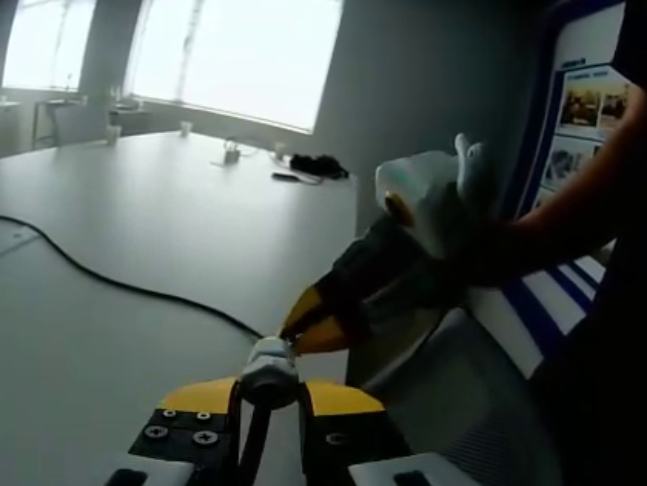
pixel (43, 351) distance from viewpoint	25.1 centimeters
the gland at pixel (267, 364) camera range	11.9 centimeters
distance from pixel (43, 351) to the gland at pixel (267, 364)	32.6 centimeters
